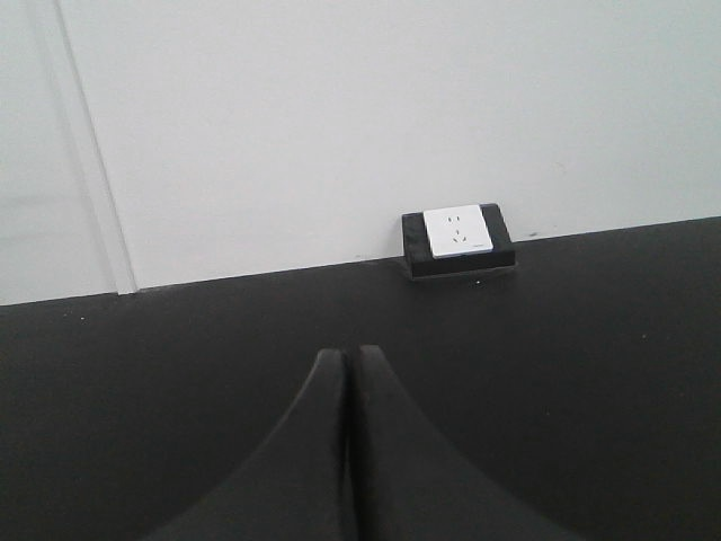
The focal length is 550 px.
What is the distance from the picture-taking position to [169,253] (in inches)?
33.61

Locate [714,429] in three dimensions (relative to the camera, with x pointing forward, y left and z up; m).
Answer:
(0.440, -0.289, -0.146)

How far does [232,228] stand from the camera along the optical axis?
846mm

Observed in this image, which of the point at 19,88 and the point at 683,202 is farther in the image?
the point at 683,202

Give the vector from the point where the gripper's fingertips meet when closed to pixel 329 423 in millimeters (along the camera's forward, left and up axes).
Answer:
(-35, 3, 3)

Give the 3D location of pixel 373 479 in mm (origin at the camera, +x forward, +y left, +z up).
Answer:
(79, -4, -33)

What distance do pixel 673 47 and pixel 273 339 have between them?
677 mm

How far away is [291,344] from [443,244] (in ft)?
0.893

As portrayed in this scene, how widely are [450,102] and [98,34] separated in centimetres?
48.4

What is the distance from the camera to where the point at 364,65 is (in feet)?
2.531

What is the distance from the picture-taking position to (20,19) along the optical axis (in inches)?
28.72

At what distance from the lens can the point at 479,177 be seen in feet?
2.743

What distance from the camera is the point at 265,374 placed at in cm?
59.5

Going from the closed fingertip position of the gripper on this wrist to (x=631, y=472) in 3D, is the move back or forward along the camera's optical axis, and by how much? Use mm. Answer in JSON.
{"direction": "forward", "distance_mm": 289}

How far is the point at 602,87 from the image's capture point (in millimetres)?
796

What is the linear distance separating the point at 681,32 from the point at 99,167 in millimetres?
836

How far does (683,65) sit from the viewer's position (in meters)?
0.790

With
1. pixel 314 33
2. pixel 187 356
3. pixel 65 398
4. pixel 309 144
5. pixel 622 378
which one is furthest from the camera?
pixel 309 144

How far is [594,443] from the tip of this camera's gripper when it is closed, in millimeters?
397

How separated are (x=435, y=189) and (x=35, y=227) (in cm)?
59.7

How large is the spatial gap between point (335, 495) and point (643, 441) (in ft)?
1.494

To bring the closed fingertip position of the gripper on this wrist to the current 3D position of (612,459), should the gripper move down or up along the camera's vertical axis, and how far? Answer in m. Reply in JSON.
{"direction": "down", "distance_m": 0.133}

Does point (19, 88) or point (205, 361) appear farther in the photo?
point (19, 88)

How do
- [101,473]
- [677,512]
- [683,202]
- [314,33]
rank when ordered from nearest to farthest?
[677,512]
[101,473]
[314,33]
[683,202]

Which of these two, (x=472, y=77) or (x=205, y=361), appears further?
(x=472, y=77)

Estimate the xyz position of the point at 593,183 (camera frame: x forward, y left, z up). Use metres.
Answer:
(0.846, -0.371, 0.093)

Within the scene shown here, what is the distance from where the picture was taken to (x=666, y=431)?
44.5 cm
